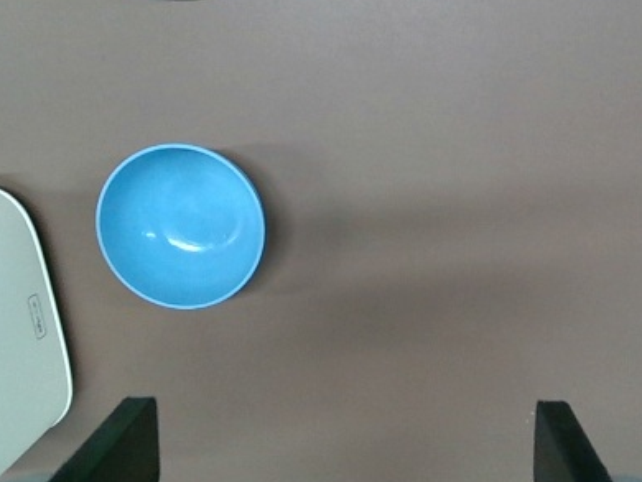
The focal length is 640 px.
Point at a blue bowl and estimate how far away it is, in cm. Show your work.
Position in the image: (178, 211)
Edge pixels: (97, 226), (264, 226)
Size in pixels = 264 - 97 = 167 px
Physical size ≈ 13.2 cm
Distance from the camera = focal length * physical size / size in pixels = 640 * 13.2 / 167 = 50.6 cm
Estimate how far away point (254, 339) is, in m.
0.574
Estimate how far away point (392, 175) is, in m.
0.541
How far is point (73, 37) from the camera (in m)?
0.527
